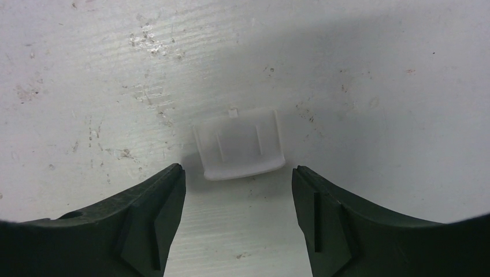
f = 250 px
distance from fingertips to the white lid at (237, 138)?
1.8cm
